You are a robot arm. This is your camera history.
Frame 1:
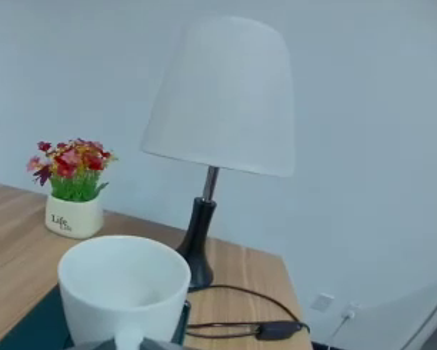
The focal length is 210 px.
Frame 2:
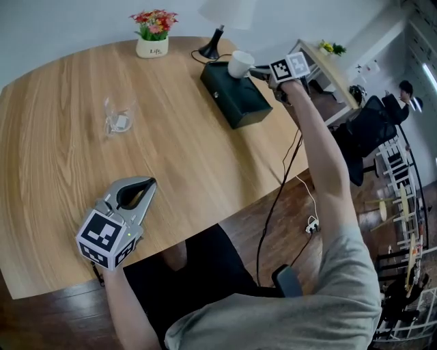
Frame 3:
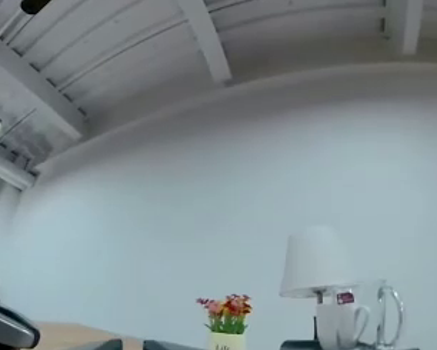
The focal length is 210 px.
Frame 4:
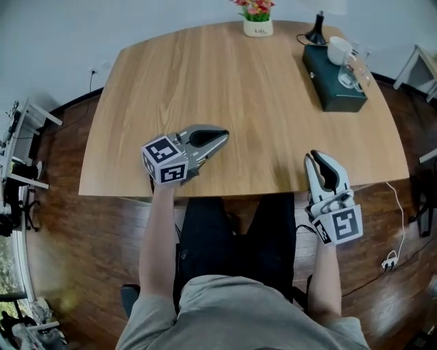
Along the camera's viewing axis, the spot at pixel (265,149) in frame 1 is 23.9cm out.
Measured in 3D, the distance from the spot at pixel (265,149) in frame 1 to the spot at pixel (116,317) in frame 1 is 20.7cm.
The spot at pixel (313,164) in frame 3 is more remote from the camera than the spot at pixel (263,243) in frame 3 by 21.6cm.
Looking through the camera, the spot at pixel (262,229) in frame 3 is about 139.6cm away.
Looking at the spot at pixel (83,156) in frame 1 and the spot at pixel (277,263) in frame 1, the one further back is the spot at pixel (277,263) in frame 1.
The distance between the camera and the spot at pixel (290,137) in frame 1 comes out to 26.4cm.
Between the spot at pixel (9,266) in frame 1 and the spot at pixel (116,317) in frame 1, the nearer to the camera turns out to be the spot at pixel (116,317) in frame 1.
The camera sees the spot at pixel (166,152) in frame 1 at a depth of 23.6cm.
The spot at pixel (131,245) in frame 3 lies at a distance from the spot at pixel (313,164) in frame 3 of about 143.2cm.
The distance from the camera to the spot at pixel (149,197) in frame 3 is 170.9cm.
